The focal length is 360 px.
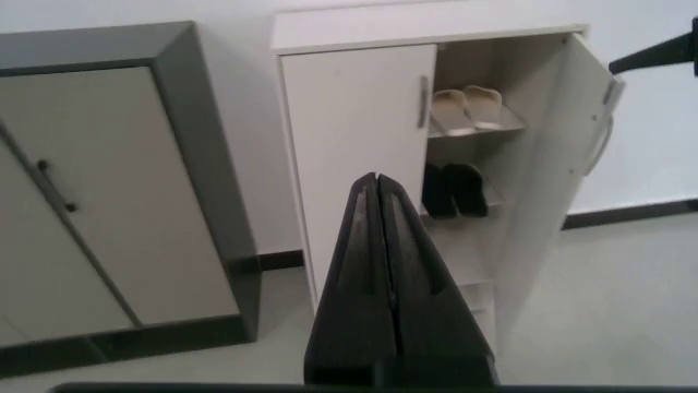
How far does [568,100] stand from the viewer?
20.87 inches

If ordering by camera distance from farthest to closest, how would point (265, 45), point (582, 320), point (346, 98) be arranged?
point (582, 320) → point (265, 45) → point (346, 98)

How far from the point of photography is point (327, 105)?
52.9 centimetres

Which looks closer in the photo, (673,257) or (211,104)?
(211,104)

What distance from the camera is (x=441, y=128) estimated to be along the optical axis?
2.099 ft

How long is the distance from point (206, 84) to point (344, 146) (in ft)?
1.075

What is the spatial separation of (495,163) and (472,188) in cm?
7.7

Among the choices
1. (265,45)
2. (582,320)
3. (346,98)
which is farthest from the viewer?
(582,320)

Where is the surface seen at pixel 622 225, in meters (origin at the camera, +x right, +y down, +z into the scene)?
(0.850, 0.077, 1.094)

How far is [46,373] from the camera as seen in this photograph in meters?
0.828

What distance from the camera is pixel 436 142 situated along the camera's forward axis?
33.37 inches

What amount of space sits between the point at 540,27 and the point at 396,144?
261mm

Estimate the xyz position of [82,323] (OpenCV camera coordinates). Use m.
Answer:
(-0.551, 0.255, 0.733)

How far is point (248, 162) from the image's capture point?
0.839m

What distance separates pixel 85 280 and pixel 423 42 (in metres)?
0.724

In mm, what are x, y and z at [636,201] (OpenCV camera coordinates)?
(904, 3, 1107)

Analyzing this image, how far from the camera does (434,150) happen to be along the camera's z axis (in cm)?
85.7

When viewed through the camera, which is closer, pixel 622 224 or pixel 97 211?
pixel 97 211

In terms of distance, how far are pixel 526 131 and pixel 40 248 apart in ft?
2.887

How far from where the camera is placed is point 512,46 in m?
0.663

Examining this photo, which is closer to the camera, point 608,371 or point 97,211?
point 97,211

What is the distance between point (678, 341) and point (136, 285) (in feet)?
3.996

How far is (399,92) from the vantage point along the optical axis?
1.737 ft
